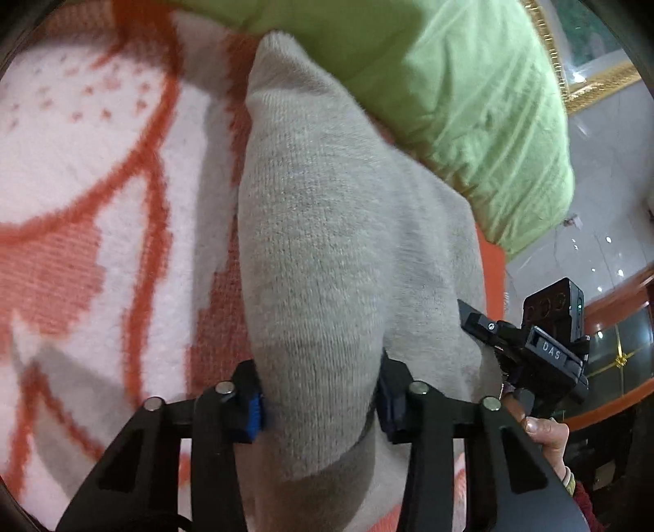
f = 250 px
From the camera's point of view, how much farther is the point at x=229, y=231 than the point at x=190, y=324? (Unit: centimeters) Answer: 2.5 cm
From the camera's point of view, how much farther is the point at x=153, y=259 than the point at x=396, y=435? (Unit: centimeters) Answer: 5.3 cm
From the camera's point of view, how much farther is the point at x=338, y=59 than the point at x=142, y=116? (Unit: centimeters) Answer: 5.5 cm
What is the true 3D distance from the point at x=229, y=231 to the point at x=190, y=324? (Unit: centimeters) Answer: 6.4 cm
